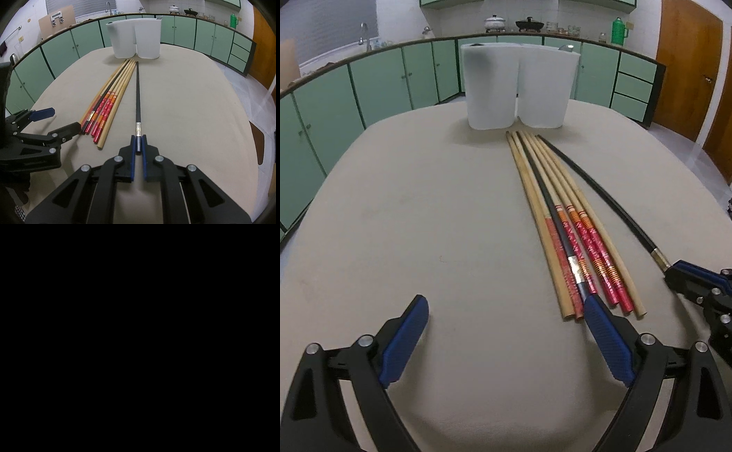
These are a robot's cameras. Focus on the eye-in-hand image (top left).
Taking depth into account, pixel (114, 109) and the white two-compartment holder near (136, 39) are 213 millimeters apart.
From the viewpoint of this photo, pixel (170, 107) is 157 millimeters away.
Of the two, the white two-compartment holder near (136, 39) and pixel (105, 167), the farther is the white two-compartment holder near (136, 39).
